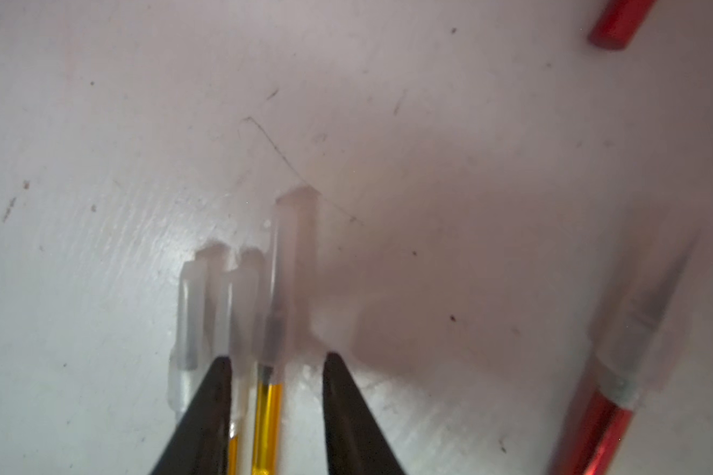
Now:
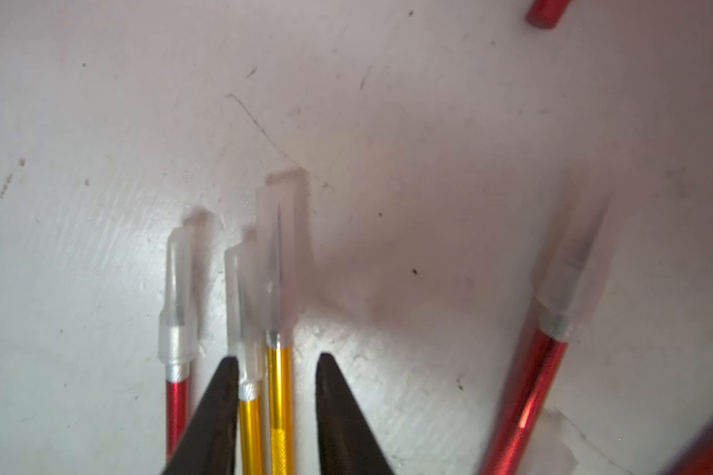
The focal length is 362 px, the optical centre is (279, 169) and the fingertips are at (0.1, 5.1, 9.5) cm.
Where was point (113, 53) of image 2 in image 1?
[123, 71]
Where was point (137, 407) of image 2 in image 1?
[143, 449]
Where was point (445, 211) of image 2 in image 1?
[489, 252]
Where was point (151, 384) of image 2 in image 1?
[159, 427]
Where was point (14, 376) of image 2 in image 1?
[14, 410]
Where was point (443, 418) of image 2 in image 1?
out of view
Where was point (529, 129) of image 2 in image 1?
[590, 163]
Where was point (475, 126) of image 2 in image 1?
[526, 158]
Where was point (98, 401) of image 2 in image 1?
[102, 442]
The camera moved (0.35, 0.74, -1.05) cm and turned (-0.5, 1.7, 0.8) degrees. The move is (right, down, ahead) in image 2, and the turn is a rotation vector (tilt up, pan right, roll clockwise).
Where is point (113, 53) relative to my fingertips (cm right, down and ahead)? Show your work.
Match in image 1: (123, 71)
Lens distortion: small, but non-square pixels can throw off triangulation
Depth by eye ≈ 11.8 cm
Right of the camera ≈ -5.4 cm
Down from the camera ≈ -3.5 cm
Offset = (right, down, depth) − fingertips = (-5.4, -3.5, 11.8) − (0.1, 5.1, 9.5) = (-5.5, -8.6, 2.3) cm
Would closing now pinch that exact spot? no
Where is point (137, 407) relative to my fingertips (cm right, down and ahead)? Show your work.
Match in image 1: (143, 449)
Lens distortion: small
Corrected for the turn = (143, 449) rotated by (0.5, -1.7, -0.8) degrees = (136, 449)
Disparity in y = 449 − 407 = 42 px
Pixels from centre = 449 − 169 = 280 px
Depth = (focal length × move down − pixels from centre × move ahead) / disparity = (362 × 0.74 − 280 × (-1.05)) / 42 = (267.88 − (-294)) / 42 = 561.88 / 42 = 13.4 cm
Right of the camera ≈ -5.3 cm
Down from the camera ≈ 8.2 cm
Offset = (right, down, depth) − fingertips = (-5.3, 8.2, 13.4) − (0.1, 5.1, 9.5) = (-5.4, 3.1, 3.9) cm
Would closing now pinch that exact spot? no
